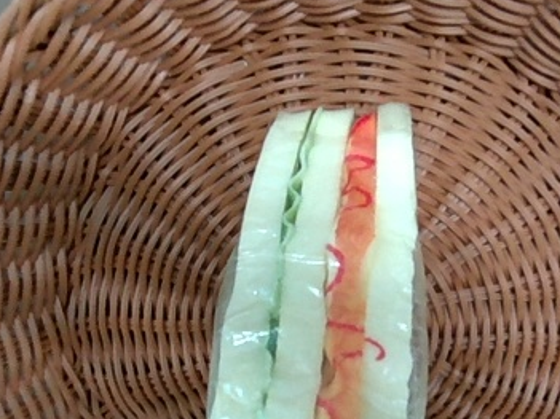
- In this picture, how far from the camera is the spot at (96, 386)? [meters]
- 0.25m
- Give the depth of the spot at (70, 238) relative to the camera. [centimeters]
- 24cm
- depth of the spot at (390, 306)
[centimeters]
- 16cm
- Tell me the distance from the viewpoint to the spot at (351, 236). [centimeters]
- 17cm
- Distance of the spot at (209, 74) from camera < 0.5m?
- yes
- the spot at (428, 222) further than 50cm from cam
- no
